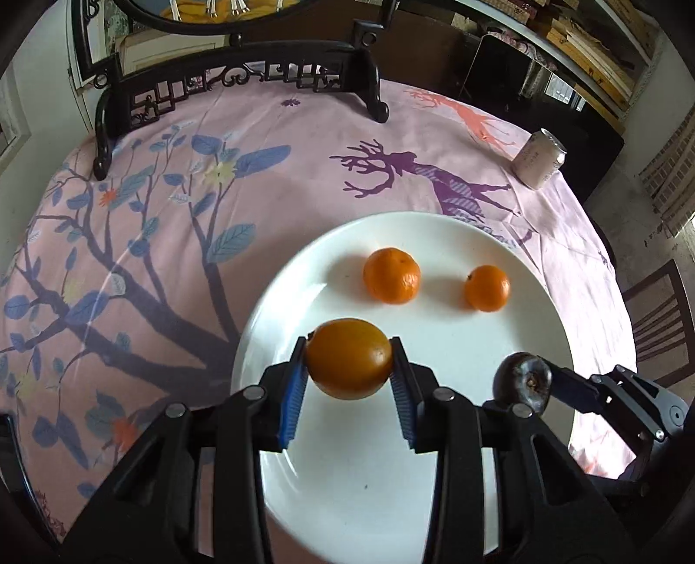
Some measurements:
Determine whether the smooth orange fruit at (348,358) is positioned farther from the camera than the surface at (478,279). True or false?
False
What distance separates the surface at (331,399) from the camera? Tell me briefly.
The distance between the lens and the surface at (331,399) is 0.144 metres.
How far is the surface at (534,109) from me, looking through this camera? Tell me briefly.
From where the picture was taken, the surface at (534,109) is about 1.513 metres away.
